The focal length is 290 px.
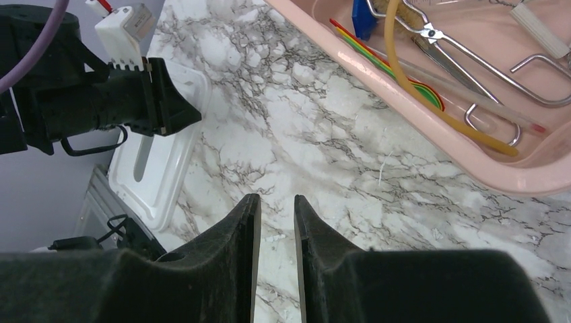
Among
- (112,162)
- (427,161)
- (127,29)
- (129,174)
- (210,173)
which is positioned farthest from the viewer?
(112,162)

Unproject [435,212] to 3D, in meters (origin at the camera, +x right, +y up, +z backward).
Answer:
(0.144, -0.048, -0.281)

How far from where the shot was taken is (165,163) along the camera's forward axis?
19.87 inches

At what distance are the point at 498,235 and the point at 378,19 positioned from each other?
23.3 centimetres

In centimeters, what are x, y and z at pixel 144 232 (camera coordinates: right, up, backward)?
(-27.0, -13.1, -55.0)

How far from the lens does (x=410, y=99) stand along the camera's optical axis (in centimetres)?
16.4

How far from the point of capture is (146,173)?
53.8cm

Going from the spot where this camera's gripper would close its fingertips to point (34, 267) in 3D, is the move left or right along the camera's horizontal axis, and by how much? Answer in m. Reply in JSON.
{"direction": "left", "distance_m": 0.023}

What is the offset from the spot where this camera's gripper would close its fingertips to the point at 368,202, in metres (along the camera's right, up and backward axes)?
(0.094, -0.024, -0.169)

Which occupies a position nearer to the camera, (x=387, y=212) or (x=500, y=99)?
(x=500, y=99)

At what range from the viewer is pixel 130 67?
0.36 meters

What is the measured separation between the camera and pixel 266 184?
1.305ft

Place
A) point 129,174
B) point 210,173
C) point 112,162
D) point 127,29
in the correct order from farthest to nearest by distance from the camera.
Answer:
point 112,162, point 129,174, point 210,173, point 127,29

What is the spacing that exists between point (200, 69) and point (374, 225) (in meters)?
0.37

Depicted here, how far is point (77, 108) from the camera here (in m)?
0.30

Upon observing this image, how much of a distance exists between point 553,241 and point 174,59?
0.58 meters

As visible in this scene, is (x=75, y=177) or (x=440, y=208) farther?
(x=75, y=177)

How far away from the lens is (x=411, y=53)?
0.981 ft

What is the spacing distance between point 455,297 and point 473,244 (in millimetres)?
284

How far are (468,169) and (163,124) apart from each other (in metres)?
0.35

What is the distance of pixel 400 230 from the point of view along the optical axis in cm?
29.8

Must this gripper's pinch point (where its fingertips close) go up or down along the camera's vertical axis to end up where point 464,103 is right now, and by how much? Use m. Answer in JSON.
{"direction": "up", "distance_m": 0.074}

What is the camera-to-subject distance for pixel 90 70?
0.32 m

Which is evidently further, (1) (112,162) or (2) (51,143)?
(1) (112,162)

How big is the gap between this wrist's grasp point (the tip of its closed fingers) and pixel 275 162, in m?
0.24

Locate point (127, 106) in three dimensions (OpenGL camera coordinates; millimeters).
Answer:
(-191, 68, -347)

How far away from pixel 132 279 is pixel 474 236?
300 millimetres
